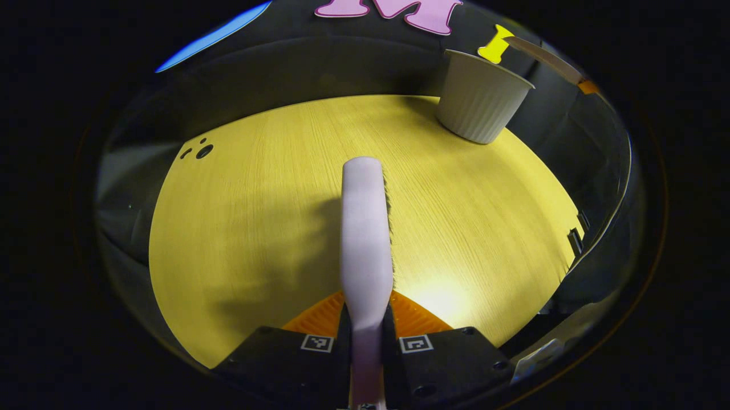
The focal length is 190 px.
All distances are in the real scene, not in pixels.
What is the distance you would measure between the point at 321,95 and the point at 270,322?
498 mm

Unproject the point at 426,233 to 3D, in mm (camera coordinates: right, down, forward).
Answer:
(76, 35, 213)

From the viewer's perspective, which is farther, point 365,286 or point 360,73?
point 360,73

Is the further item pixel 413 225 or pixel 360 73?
pixel 360 73

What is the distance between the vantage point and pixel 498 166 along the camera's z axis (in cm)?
29.8

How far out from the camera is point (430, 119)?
1.161ft

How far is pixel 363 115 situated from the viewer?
1.101ft

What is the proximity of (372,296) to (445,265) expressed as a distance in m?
0.127

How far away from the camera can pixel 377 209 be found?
135 millimetres

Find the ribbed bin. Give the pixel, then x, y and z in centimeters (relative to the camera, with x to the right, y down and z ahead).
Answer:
(482, 97), at (21.6, -23.1, 22.2)

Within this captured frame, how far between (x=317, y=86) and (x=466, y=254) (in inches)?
18.41

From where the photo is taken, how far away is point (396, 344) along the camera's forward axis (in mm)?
69

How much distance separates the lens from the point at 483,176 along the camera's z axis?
0.901 ft

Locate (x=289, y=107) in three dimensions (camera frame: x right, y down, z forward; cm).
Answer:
(-18.0, -27.4, 34.7)

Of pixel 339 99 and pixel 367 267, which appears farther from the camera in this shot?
pixel 339 99

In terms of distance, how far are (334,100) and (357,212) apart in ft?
1.278

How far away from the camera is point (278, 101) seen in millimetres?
323

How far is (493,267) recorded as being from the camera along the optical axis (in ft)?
0.624

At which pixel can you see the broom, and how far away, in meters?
(366, 228), 0.125 meters

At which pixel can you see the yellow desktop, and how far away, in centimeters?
(256, 216), 20.5 centimeters
